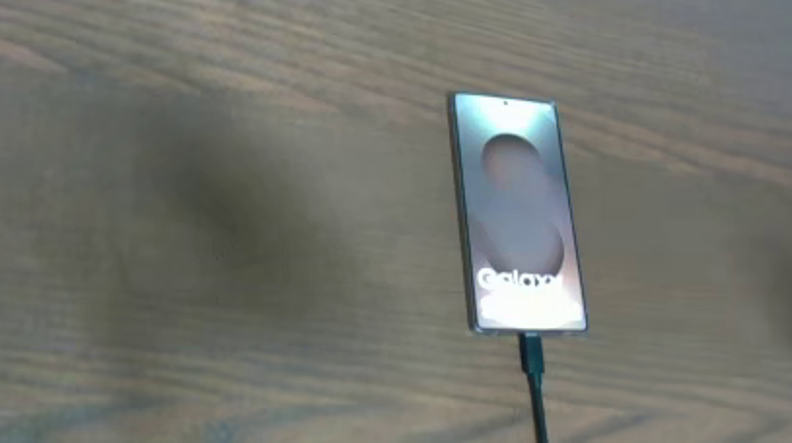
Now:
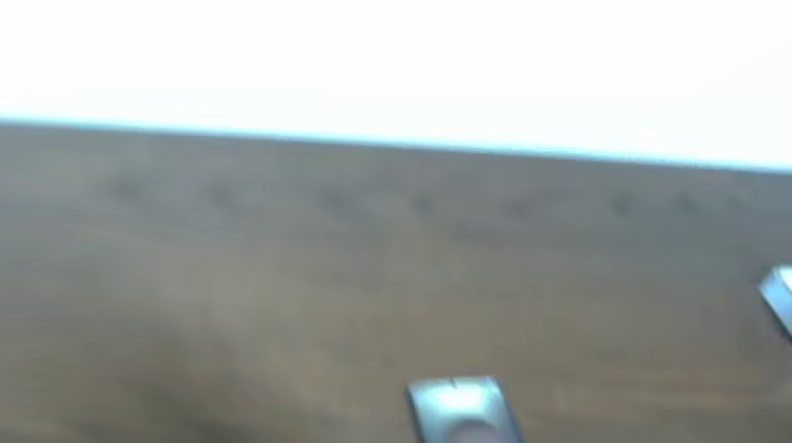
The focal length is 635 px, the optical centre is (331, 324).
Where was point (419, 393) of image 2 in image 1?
[463, 100]
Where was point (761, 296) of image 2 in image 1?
out of view
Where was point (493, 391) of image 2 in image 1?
[546, 114]
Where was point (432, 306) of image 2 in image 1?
[496, 3]
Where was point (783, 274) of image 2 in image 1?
out of view
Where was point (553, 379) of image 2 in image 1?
[614, 117]
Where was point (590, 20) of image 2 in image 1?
out of view
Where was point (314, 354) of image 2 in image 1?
[349, 33]
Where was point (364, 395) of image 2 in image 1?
[401, 92]
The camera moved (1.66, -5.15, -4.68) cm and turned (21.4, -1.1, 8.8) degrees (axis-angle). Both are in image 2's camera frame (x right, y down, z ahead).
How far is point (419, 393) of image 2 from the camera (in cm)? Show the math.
Same point in image 1: (463, 100)
Lens distortion: small
With the camera's turn undone = (463, 100) rotated by (-21.4, 1.1, -8.8) degrees = (451, 327)
Shift in y = 327 − 393 = -66 px
Pixels from centre = 327 − 324 = 3 px
Depth = (focal length × move down − pixels from centre × move ahead) ÷ shift = (635 × (-5.15) − 3 × (-4.68)) ÷ (-66) = (-3270.25 − (-14.04)) ÷ (-66) = -3256.21 ÷ (-66) = 49.3 cm
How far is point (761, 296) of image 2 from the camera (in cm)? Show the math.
Same point in image 1: out of view, so can't triangulate
Depth by eye ≈ 66.2 cm
